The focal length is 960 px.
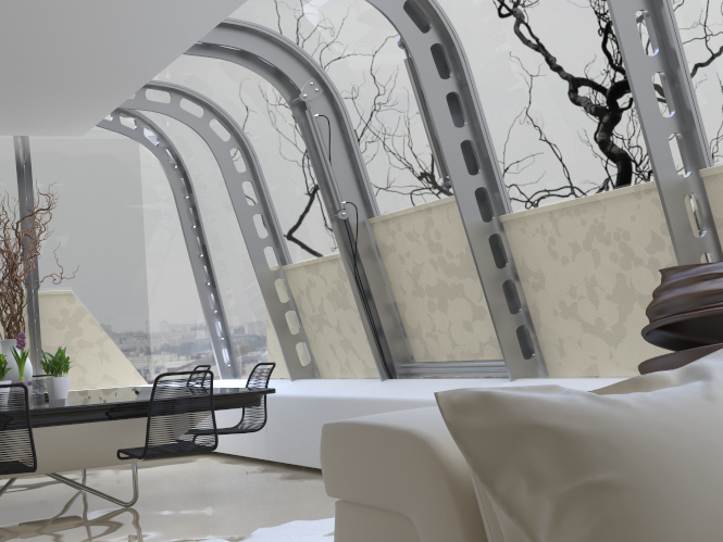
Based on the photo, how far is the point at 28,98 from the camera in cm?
709

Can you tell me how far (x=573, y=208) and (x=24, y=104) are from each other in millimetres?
4201

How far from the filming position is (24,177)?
358 inches

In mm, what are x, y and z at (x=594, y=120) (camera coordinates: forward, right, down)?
(5093, 1234, -801)

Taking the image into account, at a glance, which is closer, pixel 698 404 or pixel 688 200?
pixel 698 404

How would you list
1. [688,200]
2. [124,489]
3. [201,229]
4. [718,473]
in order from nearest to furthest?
[718,473] < [688,200] < [124,489] < [201,229]

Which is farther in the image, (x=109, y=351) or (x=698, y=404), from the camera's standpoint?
(x=109, y=351)

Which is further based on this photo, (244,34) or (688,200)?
(244,34)

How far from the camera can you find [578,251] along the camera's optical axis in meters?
5.38

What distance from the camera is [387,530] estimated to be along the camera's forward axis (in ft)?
6.10

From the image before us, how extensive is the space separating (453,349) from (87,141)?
4.52 meters

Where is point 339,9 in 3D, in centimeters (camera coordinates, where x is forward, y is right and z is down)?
(627, -13, -167)

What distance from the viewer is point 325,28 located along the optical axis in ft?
21.5

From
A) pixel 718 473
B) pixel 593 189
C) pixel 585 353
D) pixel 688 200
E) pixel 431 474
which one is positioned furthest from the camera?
pixel 585 353

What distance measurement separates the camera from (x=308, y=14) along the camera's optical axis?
6.46 meters

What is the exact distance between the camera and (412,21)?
572 cm

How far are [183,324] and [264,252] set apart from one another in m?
1.72

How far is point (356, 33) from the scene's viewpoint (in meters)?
6.42

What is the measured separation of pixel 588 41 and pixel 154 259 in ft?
19.7

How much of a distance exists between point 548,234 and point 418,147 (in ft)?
4.29

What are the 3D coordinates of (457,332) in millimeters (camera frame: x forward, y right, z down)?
(6617, 661, 428)

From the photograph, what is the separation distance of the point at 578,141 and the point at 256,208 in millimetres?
3879

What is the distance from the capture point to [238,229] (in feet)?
30.2
